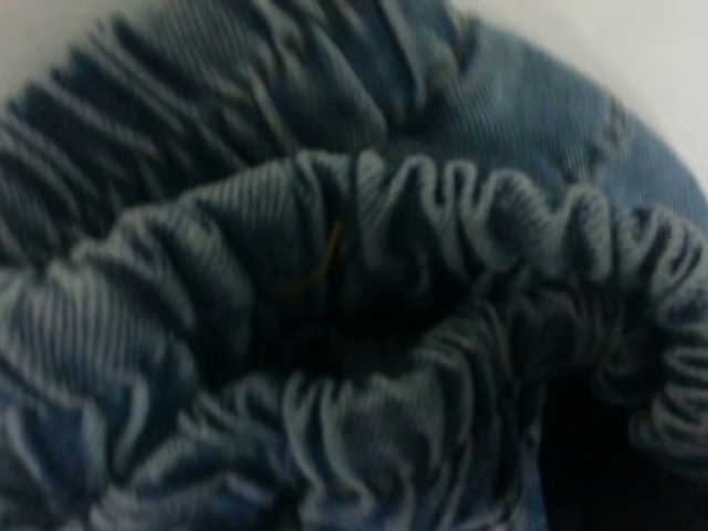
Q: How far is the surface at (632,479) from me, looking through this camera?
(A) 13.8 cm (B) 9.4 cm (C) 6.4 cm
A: (B)
